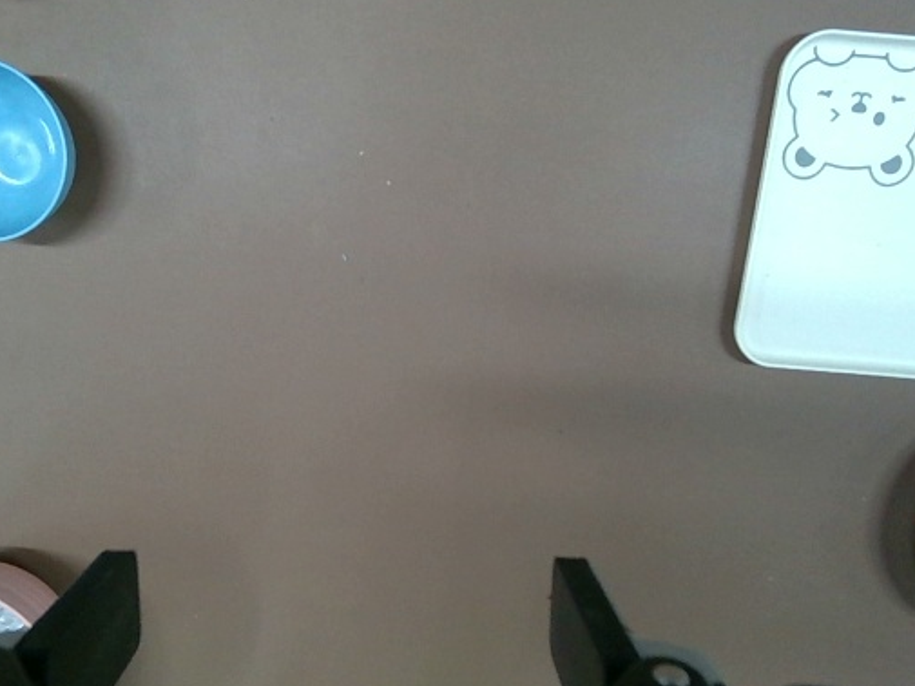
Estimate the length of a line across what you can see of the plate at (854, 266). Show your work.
True size ≈ 27.0 cm
Edges: (848, 371), (875, 33)
Size in pixels = √((875 − 848)² + (371 − 33)²) = 339 px
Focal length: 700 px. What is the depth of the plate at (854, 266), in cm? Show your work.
Distance from the camera = focal length × true size ÷ size in pixels = 700 × 27.0 ÷ 339 = 55.8 cm
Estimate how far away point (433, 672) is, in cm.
65.3
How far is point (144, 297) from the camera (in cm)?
59.0
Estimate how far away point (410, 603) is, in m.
0.640
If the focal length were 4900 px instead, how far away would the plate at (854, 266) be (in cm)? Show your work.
Distance from the camera = focal length × true size ÷ size in pixels = 4900 × 27.0 ÷ 339 = 390.3 cm
